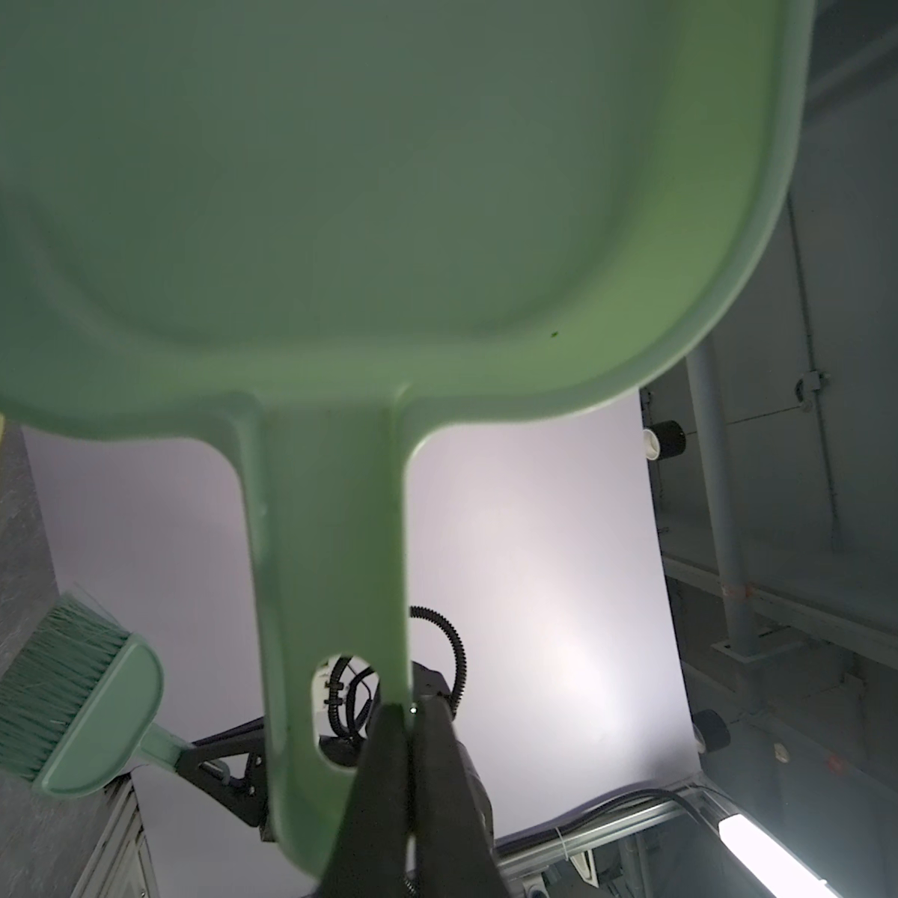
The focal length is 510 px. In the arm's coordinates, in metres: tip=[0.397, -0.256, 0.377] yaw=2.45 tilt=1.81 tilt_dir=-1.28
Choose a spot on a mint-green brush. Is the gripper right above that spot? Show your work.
Mint-green brush: pixel (62, 724)
Spot straight below the gripper: (279, 776)
Offset right in the picture: about -0.095 m
Offset up in the picture: about 0.336 m
Picture right, in the arm's axes = (cos(yaw), sin(yaw)) = (cos(2.45), sin(2.45)) = (-0.770, 0.638)
Picture up, in the arm's axes = (-sin(yaw), cos(yaw)) = (-0.638, -0.770)
Move = offset right * picture right + offset up * picture up = -0.095 * (-0.770, 0.638) + 0.336 * (-0.638, -0.770) = (-0.141, -0.319) m
Target = tip + move = (0.397, -0.256) + (-0.141, -0.319) = (0.256, -0.575) m
Distance to move = sqrt((-0.141)^2 + (-0.319)^2) = 0.349 m
Lined up (within 0.02 m)? 0.349 >= 0.02, so no
